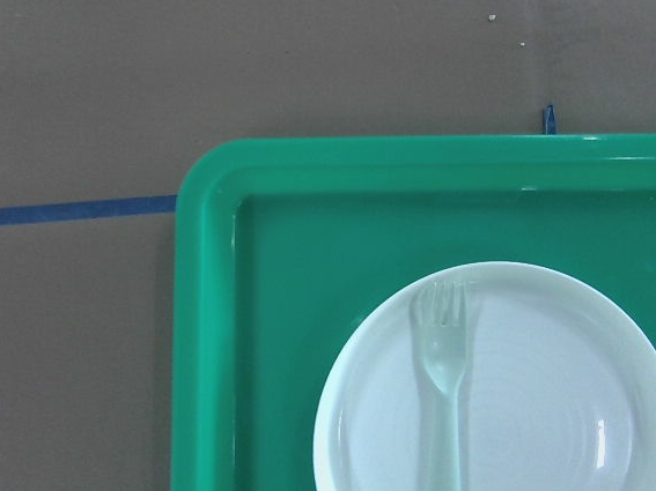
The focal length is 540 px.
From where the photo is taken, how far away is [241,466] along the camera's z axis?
285 mm

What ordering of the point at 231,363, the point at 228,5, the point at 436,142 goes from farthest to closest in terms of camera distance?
the point at 228,5, the point at 231,363, the point at 436,142

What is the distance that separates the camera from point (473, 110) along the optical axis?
300mm

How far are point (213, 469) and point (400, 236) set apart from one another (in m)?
0.15

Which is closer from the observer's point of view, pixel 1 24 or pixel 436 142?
pixel 436 142

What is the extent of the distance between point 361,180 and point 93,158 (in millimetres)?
154

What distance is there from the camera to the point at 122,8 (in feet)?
1.01

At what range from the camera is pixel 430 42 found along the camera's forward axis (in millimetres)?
303

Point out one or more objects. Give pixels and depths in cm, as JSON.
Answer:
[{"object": "pale translucent fork", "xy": [441, 401], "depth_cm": 28.2}]

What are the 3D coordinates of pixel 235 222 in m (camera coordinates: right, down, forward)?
(-0.050, -0.013, 0.293)

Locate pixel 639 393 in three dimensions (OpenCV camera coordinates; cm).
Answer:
(15.9, 7.6, 27.2)

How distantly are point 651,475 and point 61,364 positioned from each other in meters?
0.32

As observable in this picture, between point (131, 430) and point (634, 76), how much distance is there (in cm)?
34.7

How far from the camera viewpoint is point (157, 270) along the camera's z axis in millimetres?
307

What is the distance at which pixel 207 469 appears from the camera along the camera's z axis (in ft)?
0.86

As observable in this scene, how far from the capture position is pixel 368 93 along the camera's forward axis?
0.30m

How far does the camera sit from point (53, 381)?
307 millimetres

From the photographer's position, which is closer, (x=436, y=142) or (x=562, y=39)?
(x=436, y=142)
